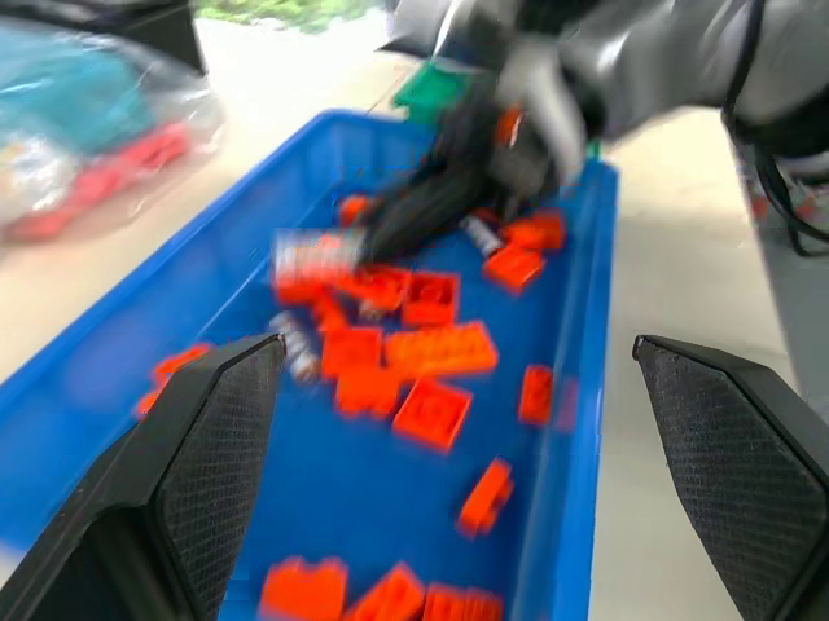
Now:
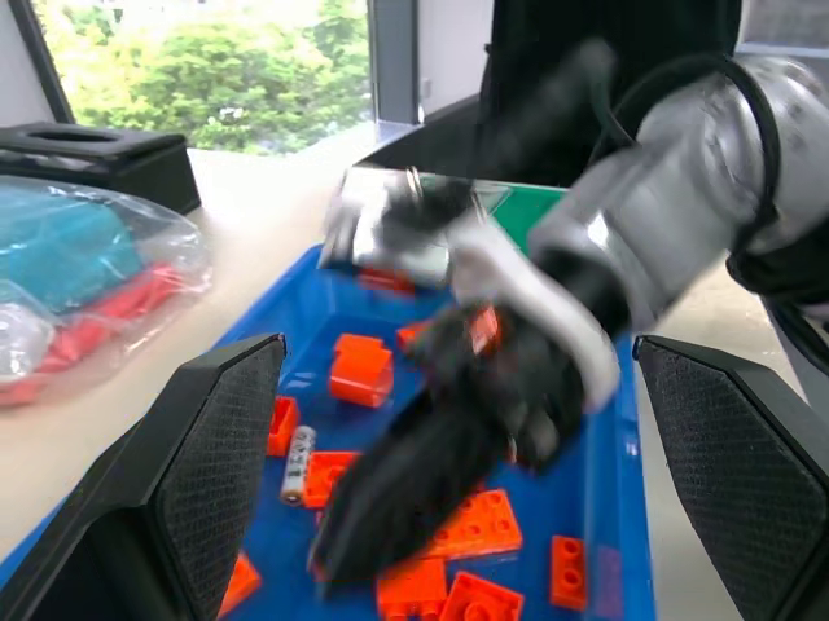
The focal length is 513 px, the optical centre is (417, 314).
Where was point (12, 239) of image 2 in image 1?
[22, 79]
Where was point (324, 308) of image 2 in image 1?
[330, 174]
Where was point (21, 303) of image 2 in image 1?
[43, 139]
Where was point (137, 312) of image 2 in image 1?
[152, 165]
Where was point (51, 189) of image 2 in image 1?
[57, 35]
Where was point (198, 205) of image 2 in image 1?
[206, 73]
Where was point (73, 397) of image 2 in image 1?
[93, 237]
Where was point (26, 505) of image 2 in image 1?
[61, 320]
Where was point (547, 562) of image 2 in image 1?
[519, 386]
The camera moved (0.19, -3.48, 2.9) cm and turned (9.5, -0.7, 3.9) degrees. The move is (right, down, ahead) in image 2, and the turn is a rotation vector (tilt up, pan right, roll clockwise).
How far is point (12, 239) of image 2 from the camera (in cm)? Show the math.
Match in image 1: (22, 79)
Lens distortion: too large to triangulate
Depth ≈ 33.5 cm
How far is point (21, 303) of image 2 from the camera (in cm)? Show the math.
Match in image 1: (43, 139)
Lens distortion: too large to triangulate
Depth ≈ 30.8 cm
